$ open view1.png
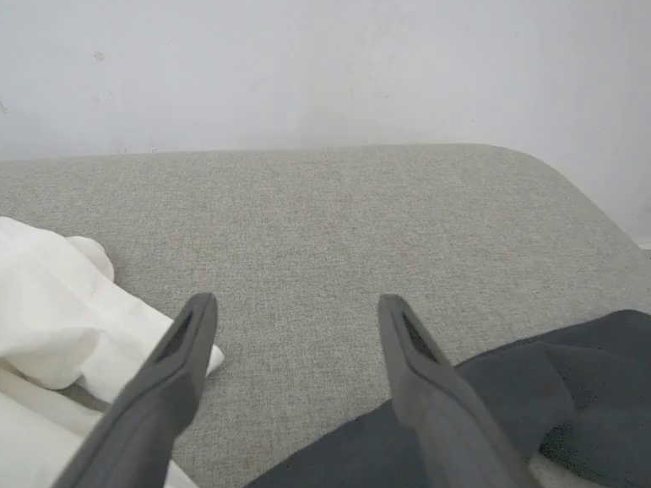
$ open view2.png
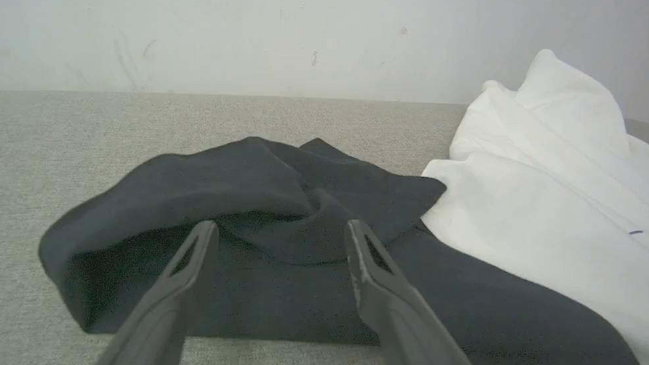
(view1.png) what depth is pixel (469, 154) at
40.6 centimetres.
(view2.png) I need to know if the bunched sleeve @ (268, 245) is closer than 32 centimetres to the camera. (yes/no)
Yes.
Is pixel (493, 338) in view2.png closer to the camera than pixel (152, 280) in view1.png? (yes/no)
Yes.
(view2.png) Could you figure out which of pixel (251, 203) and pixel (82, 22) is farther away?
Pixel (82, 22).
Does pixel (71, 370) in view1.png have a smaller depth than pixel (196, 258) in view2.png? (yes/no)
No.
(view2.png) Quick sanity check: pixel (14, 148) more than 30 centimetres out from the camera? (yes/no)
No.
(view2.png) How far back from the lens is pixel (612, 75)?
64.7 centimetres.
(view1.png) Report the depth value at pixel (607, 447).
17.5 centimetres.
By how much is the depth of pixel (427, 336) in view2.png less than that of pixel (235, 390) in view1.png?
11.7 centimetres.
